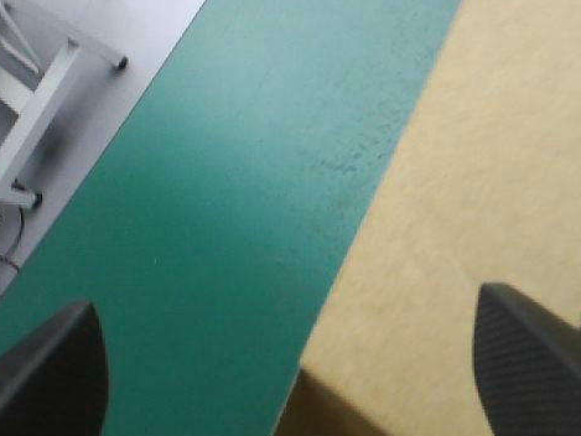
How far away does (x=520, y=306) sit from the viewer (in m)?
0.106

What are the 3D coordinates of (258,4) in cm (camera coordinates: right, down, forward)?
(-3.2, -21.0, 58.9)

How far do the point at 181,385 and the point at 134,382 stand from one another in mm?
54

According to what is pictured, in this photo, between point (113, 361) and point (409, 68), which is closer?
point (409, 68)

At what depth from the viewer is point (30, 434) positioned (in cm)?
9.1

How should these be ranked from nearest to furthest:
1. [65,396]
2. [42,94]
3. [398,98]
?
[65,396] < [398,98] < [42,94]

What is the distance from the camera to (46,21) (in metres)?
1.778

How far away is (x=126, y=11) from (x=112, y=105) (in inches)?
14.29

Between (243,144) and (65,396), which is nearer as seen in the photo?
(65,396)

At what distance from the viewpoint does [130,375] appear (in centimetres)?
55.2

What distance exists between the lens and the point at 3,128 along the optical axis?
2296mm

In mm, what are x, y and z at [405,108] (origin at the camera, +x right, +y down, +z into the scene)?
(89, -85, 473)

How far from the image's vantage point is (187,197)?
573mm

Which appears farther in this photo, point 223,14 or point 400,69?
point 223,14

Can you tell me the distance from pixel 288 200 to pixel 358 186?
0.213 feet

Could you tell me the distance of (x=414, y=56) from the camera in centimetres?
48.0

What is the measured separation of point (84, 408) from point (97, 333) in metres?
0.014

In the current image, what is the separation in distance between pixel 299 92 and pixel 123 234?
0.227 metres

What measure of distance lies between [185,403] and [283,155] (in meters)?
0.220

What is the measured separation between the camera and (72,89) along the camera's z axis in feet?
6.911

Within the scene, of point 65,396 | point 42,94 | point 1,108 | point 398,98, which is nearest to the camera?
point 65,396

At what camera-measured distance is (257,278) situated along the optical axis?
507mm

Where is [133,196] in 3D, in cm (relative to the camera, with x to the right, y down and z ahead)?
(-15.8, -2.2, 61.3)
